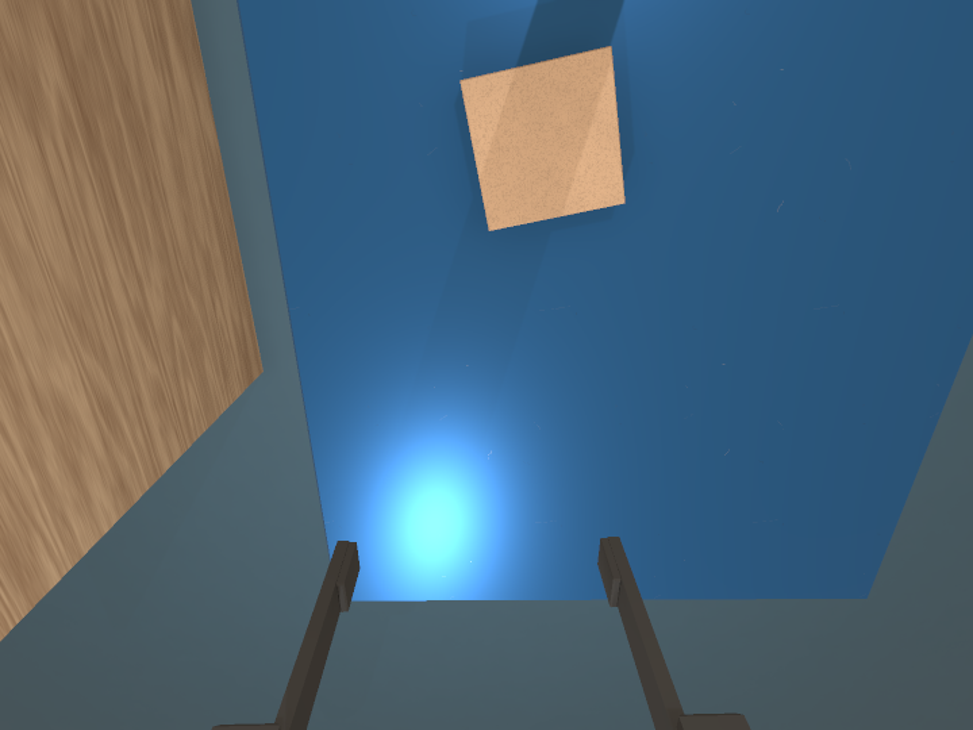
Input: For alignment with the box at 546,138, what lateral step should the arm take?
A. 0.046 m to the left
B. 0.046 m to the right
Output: B. 0.046 m to the right
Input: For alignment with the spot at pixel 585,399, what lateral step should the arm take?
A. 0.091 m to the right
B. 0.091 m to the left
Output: A. 0.091 m to the right
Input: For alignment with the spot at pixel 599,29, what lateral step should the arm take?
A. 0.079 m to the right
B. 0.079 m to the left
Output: A. 0.079 m to the right
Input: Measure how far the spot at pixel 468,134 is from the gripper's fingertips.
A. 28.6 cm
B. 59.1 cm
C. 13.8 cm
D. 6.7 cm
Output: A. 28.6 cm
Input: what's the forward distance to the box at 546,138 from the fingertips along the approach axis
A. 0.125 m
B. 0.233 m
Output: B. 0.233 m
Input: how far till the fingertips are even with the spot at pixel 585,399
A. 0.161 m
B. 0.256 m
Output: B. 0.256 m
